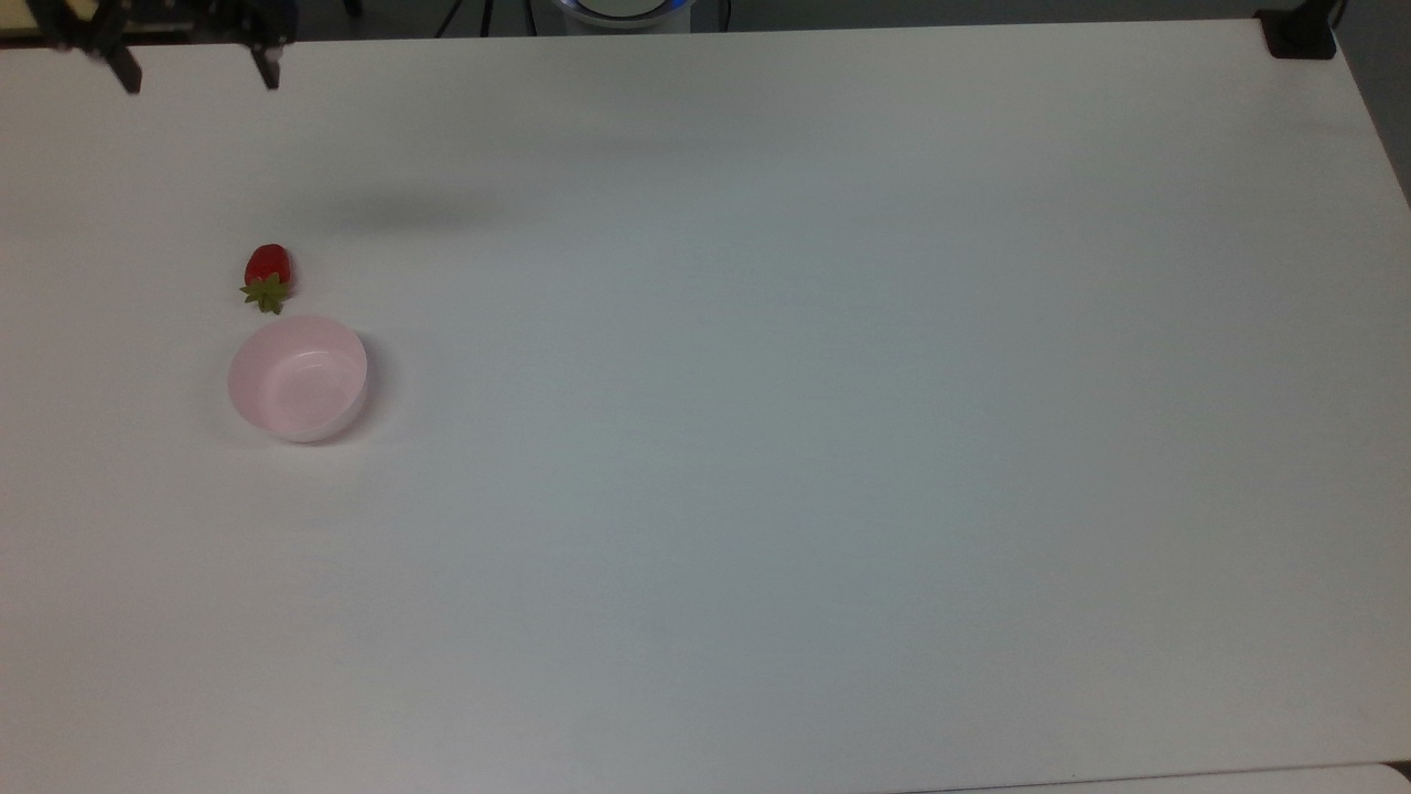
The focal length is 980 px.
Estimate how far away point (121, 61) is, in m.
0.65
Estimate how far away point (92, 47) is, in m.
0.63
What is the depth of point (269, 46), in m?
0.65
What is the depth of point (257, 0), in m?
0.60
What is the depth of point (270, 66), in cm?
66.3
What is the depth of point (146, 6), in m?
0.60
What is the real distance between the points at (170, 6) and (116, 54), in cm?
8.4
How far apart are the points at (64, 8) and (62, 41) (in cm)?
2.1
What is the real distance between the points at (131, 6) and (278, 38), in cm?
8.2
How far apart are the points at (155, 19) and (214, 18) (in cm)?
3.6
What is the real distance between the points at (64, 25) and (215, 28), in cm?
10.0
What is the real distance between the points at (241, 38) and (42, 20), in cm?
11.2
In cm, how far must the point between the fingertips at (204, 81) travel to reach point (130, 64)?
4.5
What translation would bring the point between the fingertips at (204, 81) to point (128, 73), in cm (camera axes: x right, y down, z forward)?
-4.1, 0.1, -2.0
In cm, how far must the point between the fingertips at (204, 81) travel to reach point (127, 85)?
4.7
